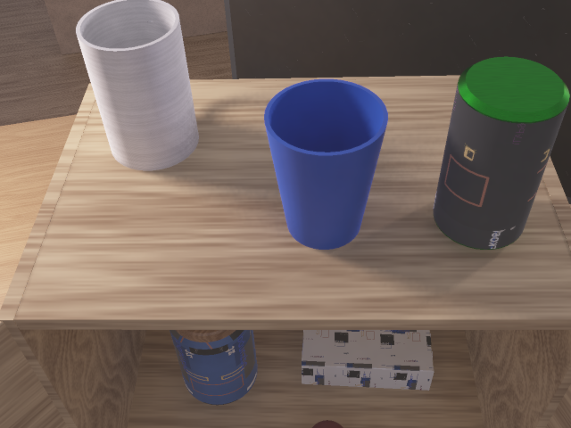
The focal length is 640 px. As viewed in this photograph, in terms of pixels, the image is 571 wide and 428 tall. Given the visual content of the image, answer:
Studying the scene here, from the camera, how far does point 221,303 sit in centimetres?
43.6

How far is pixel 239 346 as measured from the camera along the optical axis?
0.646 m

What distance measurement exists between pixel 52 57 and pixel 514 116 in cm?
226.8

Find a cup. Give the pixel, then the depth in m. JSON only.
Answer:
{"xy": [325, 178], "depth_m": 0.402}

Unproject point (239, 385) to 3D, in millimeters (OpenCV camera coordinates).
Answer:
(-50, 185, 693)

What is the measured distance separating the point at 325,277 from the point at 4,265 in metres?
0.597

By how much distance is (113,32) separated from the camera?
0.512m

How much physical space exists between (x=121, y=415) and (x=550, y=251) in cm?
46.3

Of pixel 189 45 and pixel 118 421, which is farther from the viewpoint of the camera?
pixel 189 45

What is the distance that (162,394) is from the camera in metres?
0.724

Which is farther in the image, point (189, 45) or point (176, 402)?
point (189, 45)

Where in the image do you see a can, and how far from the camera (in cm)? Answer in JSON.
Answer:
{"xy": [497, 150], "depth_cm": 39.2}

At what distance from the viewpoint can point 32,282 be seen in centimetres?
45.3

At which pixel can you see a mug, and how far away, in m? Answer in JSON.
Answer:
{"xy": [140, 81], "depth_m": 0.468}

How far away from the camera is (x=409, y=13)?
0.745 meters

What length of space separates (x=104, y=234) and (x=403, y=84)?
30.7 centimetres

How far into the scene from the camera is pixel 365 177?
41.7cm

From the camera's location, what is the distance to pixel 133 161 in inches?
20.70

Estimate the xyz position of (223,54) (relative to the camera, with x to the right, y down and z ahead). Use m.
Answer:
(-0.225, -0.576, 2.323)
